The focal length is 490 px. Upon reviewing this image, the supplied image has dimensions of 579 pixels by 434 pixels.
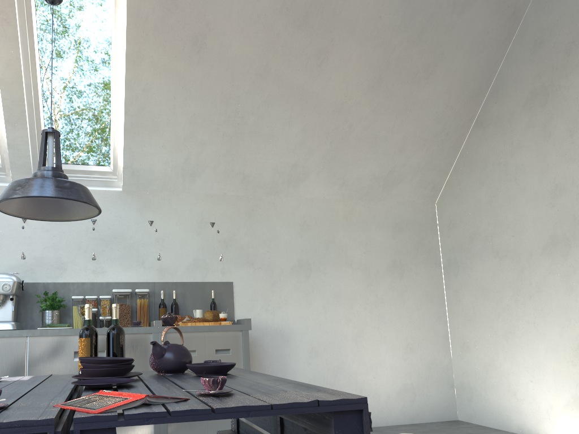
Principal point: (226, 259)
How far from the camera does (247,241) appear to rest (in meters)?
4.97

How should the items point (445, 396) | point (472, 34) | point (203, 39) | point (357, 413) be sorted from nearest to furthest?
1. point (357, 413)
2. point (203, 39)
3. point (472, 34)
4. point (445, 396)

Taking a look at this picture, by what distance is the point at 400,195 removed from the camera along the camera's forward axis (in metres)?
5.41

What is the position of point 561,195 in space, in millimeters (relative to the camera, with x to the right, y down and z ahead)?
(2735, -524, 4049)

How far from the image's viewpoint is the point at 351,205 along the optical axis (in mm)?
5317

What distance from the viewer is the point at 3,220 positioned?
443 centimetres

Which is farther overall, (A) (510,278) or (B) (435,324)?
(B) (435,324)

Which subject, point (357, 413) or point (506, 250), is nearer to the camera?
point (357, 413)

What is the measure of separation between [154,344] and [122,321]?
86.4 inches

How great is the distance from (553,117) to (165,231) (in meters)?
3.51

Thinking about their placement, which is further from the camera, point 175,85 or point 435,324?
point 435,324

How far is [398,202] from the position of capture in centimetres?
546

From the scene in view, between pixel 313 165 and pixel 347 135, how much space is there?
431mm

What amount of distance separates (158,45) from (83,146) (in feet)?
3.89

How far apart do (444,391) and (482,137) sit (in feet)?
8.68

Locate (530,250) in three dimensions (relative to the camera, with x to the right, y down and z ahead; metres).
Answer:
(2.65, -0.08, 4.35)

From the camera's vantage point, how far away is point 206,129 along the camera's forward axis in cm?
451

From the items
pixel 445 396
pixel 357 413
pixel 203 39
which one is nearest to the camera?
pixel 357 413

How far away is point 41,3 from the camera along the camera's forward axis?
380cm

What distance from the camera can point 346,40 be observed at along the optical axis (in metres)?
4.24

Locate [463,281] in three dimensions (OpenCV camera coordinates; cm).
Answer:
(245, 23, 515)

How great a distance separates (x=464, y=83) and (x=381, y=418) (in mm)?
3388

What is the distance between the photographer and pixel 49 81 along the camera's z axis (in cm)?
416
